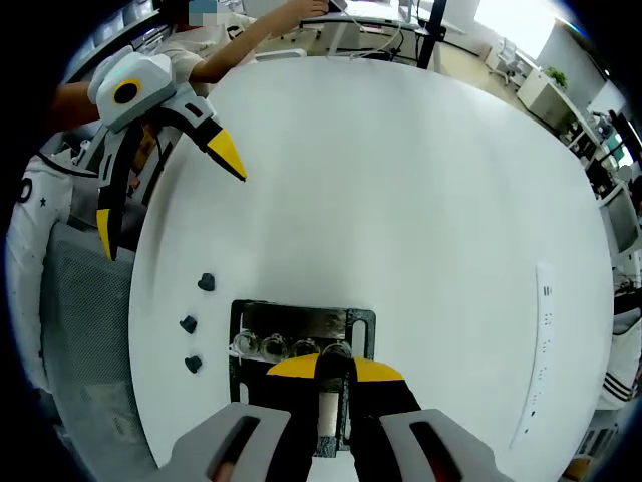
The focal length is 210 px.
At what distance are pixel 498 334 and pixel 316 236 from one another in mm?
245

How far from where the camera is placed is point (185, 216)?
220 mm

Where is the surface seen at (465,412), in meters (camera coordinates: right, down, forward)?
(0.159, 0.185, 0.160)

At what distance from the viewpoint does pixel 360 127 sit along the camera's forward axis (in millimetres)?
254

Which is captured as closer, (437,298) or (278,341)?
(278,341)

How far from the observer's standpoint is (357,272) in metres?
0.203

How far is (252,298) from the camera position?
7.73 inches

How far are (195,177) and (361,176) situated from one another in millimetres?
223

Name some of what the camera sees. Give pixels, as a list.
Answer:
- dark vise [238, 326]
- white flat strip [543, 351]

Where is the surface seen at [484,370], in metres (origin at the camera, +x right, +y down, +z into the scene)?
(0.179, 0.134, 0.173)

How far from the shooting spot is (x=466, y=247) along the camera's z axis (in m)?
0.210

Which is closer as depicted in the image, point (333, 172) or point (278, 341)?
point (278, 341)

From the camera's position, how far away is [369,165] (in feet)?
0.774

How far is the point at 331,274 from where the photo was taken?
203mm

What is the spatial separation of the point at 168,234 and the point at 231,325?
0.150 meters

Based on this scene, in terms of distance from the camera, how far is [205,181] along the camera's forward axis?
0.233m

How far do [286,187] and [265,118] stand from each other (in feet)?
0.459

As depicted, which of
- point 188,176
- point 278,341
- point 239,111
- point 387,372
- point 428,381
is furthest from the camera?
point 239,111
